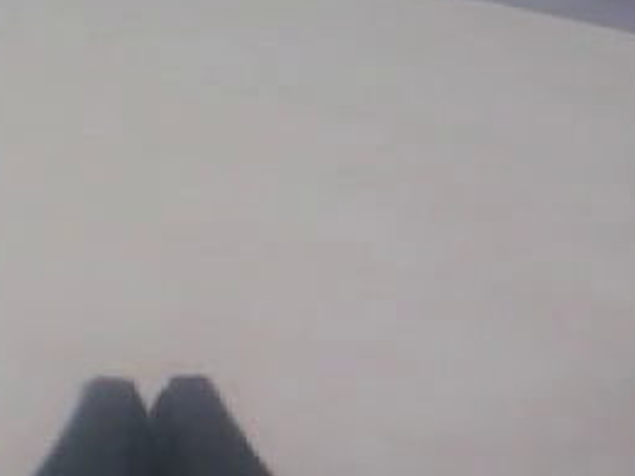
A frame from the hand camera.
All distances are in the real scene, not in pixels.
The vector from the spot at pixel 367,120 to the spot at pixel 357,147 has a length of 0.025 m.
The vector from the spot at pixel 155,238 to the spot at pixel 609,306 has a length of 0.173 m.
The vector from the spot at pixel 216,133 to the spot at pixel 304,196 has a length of 0.051 m.
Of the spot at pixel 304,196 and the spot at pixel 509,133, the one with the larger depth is the spot at pixel 509,133.
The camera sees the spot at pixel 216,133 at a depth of 0.505 m.
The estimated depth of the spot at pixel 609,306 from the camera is 0.475 m.
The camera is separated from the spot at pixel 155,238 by 0.439 m.
